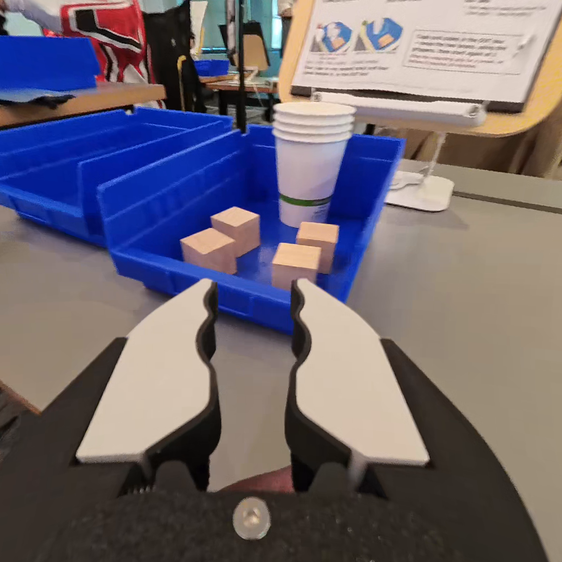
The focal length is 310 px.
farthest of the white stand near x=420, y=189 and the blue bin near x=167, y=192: white stand
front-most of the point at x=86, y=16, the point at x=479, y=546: point at x=479, y=546
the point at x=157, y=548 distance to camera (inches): 1.6
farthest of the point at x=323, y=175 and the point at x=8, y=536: point at x=323, y=175
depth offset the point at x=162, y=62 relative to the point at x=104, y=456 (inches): 54.8
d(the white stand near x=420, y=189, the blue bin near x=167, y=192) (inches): 16.8
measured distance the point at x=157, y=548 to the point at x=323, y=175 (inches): 14.9
